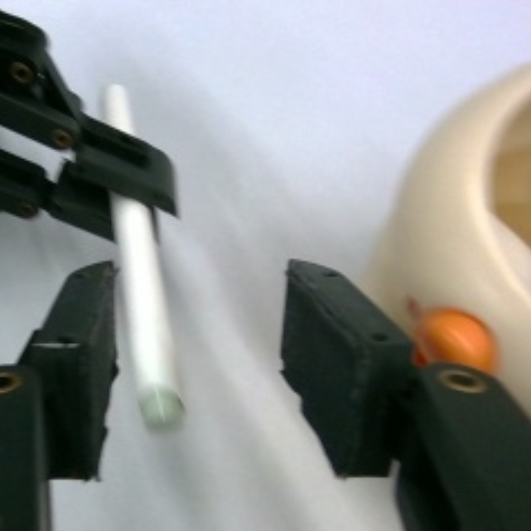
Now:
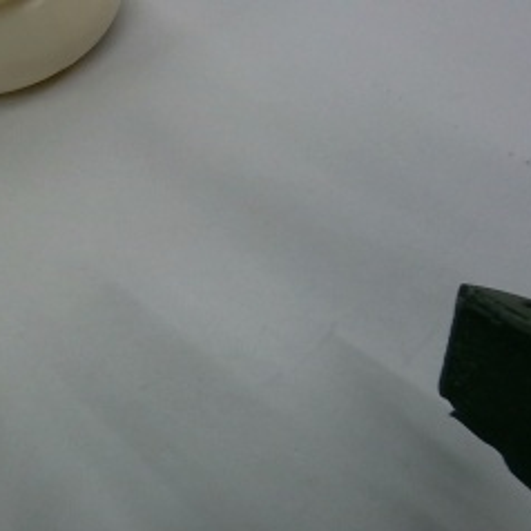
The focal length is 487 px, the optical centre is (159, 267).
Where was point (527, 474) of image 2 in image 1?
on the gripper
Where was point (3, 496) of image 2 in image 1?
out of view
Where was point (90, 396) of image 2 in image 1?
out of view
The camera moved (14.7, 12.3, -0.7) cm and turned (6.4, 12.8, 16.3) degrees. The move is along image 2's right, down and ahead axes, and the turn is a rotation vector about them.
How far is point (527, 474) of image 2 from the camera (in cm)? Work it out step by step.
In image 1: it moves with the camera, so can't triangulate
Depth by eye ≈ 6.6 cm
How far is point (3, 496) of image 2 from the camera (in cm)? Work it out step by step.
In image 1: out of view, so can't triangulate
Depth by eye ≈ 11.1 cm
